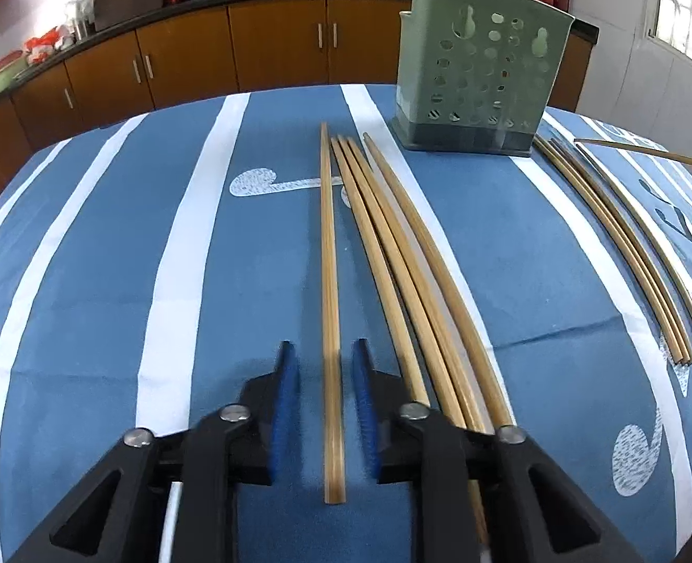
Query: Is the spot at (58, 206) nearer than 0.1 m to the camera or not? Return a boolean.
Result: false
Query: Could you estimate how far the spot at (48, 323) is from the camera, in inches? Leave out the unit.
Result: 5.0
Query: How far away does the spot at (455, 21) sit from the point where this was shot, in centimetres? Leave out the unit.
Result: 15.1
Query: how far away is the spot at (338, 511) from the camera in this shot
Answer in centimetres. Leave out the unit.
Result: 9.3
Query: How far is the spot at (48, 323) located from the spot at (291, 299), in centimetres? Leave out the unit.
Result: 15.0
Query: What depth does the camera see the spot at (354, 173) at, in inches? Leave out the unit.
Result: 8.1
